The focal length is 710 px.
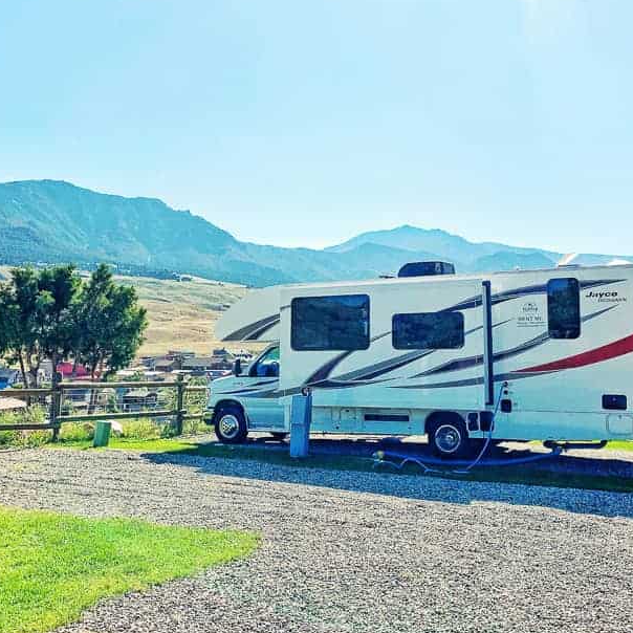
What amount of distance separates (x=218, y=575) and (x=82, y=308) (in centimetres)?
4093

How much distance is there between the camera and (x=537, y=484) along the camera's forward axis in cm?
994

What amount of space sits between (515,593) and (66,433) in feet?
36.5

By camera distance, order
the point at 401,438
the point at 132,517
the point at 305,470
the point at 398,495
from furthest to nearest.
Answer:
the point at 401,438, the point at 305,470, the point at 398,495, the point at 132,517

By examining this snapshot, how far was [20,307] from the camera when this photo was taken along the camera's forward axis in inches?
1662

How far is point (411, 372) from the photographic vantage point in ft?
40.1

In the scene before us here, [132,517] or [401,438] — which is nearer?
[132,517]

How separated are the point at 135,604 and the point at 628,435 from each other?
822 centimetres

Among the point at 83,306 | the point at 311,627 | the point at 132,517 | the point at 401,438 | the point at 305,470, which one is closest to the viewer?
the point at 311,627

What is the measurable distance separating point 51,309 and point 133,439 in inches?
1200

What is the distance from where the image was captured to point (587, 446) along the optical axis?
41.3ft

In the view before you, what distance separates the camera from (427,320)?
1216 centimetres

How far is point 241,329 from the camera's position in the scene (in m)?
14.3

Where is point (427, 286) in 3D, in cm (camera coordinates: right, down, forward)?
(190, -51, 1220)

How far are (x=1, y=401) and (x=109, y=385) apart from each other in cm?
856

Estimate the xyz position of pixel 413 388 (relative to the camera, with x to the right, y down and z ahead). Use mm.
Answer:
(1661, 1229, 12187)

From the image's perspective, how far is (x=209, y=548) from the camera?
20.4ft

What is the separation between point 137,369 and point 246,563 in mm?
72582

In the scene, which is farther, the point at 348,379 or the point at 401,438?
the point at 401,438

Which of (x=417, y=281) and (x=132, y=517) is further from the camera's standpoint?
(x=417, y=281)

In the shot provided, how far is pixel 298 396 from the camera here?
12.7 meters

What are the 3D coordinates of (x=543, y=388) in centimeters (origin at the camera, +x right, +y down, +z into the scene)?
(360, 114, 1125)

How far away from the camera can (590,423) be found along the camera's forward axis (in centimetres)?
1090
